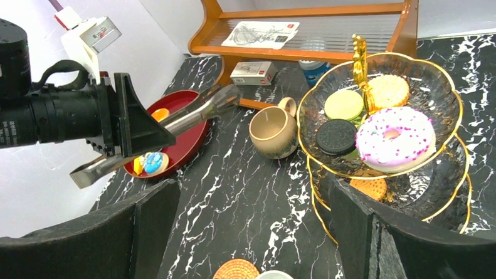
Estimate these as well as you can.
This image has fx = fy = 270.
Should a person facing the camera turn right to look at the dark round cookie?
=> no
If the arm on the image's right takes whichever of the two is further right, which does it take, the pink doughnut or the tan mug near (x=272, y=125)?
=> the pink doughnut
If someone wrongly assumed the dark round cookie and the tan mug were equally far from the camera, would they overestimate or underestimate how big the dark round cookie is compared with the tan mug?
=> overestimate
Dragging both straight at the camera, does the pink doughnut reach it before the tan mug?
=> yes
Looking at a see-through print of this image from the printed side, is the tan mug to the right or left of the pink doughnut?
=> left
If I flick the dark round cookie sideways toward whichever left-or-right border of the image is closest, does it go left or right?
=> right
